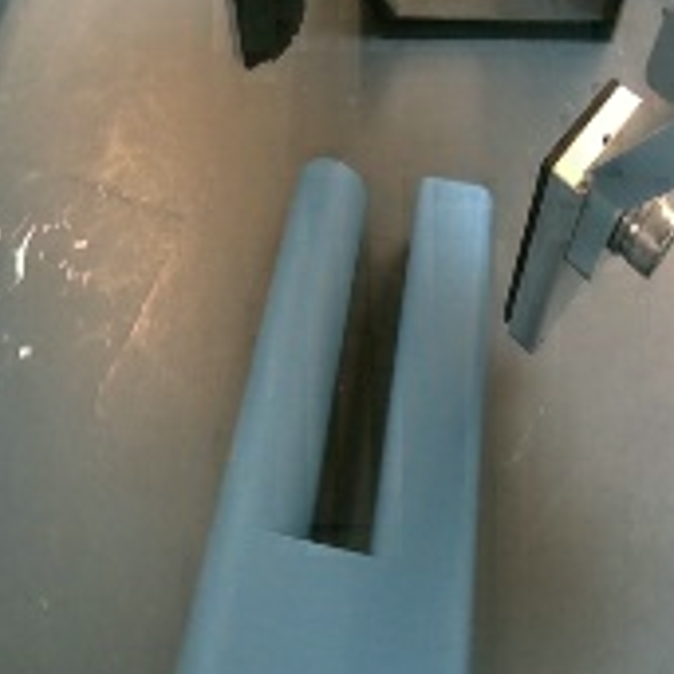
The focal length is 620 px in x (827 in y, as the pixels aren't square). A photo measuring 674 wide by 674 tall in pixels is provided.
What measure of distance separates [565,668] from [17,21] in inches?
9.00

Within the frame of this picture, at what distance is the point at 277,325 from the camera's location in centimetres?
13.9

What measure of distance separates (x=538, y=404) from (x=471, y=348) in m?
0.03

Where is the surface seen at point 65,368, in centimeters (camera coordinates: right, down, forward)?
(-6.9, 0.6, 15.9)

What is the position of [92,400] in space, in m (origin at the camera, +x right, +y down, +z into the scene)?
(-0.060, 0.011, 0.155)

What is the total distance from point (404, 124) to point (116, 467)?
0.369 ft

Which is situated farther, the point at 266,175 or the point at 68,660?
the point at 266,175

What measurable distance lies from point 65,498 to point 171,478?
0.95 inches

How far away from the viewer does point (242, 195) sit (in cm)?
18.1

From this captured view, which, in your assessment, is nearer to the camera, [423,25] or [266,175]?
[266,175]

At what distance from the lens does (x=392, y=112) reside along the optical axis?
0.19 m

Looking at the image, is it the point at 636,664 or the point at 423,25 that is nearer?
the point at 636,664

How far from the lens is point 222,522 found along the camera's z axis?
0.12 meters

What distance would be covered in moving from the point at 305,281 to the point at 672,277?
0.10m

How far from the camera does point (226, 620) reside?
11.4cm

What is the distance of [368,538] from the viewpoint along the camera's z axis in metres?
0.14

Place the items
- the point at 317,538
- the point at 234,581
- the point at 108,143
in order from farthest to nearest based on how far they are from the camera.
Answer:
1. the point at 108,143
2. the point at 317,538
3. the point at 234,581

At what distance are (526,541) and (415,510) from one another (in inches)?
1.30

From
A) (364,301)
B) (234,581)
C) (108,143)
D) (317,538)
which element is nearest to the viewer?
(234,581)

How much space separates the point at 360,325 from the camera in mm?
162

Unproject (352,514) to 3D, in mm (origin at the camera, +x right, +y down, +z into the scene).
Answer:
(4, 30, 142)

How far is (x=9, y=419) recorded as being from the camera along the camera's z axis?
6.03 inches

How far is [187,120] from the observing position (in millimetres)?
194
